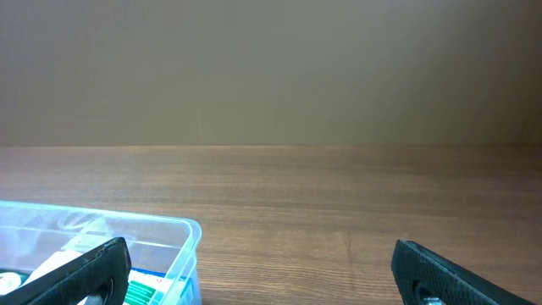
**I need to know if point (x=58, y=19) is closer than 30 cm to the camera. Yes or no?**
no

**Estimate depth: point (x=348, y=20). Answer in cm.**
approximately 51.0 cm

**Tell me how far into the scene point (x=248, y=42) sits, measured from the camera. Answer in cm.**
approximately 54.3 cm

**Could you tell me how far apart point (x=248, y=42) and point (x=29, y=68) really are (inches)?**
approximately 19.7 in

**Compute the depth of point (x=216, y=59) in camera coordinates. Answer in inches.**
approximately 22.2 in

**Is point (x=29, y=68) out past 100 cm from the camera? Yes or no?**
no

